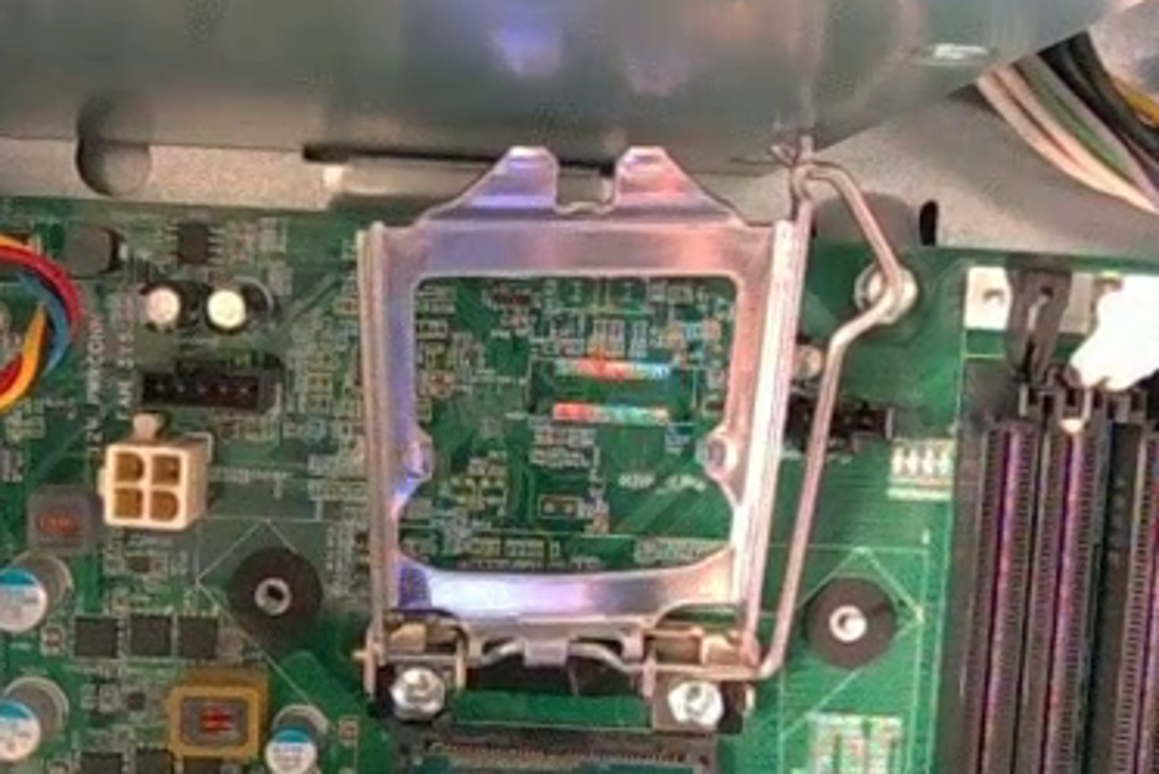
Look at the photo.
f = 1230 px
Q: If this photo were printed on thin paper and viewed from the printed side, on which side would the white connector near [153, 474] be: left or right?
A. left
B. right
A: A
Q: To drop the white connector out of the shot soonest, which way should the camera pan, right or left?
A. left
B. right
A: B
